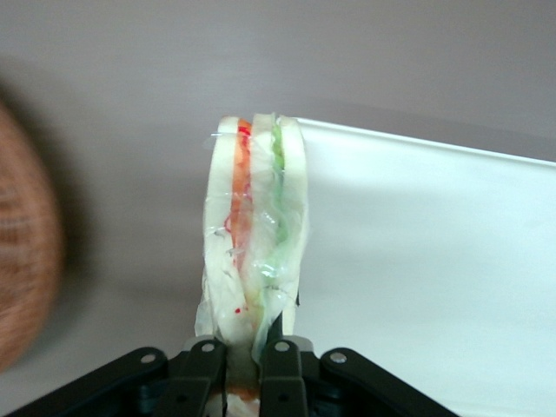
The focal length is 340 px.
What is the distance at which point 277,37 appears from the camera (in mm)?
265

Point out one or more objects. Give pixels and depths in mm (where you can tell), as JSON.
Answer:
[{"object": "tray", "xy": [426, 260], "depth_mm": 305}, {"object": "sandwich", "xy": [254, 252], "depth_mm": 135}, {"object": "basket", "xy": [27, 260]}]

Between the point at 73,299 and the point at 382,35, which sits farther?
the point at 73,299

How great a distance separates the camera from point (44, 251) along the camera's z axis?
242 mm

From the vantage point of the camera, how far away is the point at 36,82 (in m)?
0.27

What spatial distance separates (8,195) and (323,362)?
0.27m

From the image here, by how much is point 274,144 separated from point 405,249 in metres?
0.19

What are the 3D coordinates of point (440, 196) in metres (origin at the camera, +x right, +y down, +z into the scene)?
(0.140, -0.014, 0.293)

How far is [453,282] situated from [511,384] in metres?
0.13

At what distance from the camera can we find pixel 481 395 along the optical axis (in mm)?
337

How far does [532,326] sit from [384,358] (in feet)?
0.47

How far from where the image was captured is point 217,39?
0.868 ft

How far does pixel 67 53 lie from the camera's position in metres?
0.26

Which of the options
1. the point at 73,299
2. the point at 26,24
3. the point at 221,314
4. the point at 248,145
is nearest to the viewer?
the point at 221,314

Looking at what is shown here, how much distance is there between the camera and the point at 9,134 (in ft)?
0.74

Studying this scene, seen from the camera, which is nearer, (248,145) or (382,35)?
(248,145)

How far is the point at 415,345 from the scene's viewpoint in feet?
1.06

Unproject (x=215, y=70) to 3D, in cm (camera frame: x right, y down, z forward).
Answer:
(-5.2, -11.4, 27.0)
